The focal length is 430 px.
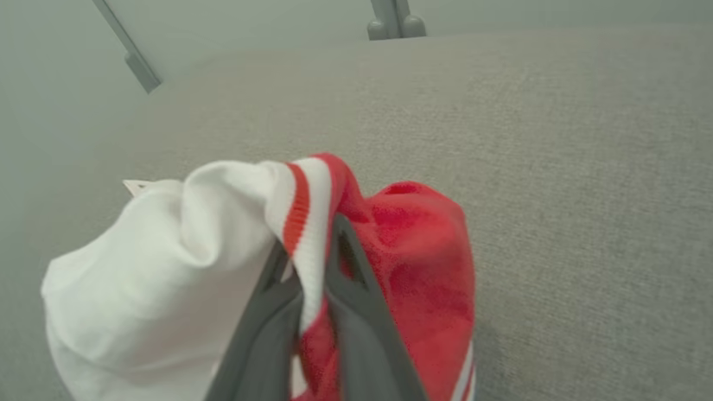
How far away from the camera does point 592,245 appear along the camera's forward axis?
20.6cm

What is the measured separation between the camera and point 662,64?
282 millimetres

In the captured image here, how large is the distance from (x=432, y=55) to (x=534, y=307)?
0.243m

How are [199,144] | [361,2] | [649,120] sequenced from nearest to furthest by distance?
[649,120] → [199,144] → [361,2]

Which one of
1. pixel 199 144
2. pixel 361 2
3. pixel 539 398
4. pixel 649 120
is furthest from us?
pixel 361 2

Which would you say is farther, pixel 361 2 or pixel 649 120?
pixel 361 2

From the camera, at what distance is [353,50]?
42.4 centimetres

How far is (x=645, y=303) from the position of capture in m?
0.184

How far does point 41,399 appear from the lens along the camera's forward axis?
284 mm

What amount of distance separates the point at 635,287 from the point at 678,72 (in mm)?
160

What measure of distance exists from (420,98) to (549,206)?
0.453 ft

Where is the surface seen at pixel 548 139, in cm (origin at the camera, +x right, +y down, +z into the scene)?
(11.0, -3.5, 26.1)

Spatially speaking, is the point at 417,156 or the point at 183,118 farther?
the point at 183,118

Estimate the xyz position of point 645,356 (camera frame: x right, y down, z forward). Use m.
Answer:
(0.107, 0.058, 0.172)

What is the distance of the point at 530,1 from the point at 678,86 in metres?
0.430

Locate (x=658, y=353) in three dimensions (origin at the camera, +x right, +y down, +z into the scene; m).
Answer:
(0.111, 0.056, 0.171)

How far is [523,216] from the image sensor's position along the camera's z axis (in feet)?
0.748

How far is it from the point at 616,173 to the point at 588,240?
0.046 m

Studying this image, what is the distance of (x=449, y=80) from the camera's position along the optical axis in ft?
1.103

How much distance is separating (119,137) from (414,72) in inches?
14.36

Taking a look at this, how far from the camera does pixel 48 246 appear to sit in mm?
388

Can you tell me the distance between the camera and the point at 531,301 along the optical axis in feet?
0.648

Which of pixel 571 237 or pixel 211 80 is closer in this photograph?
pixel 571 237
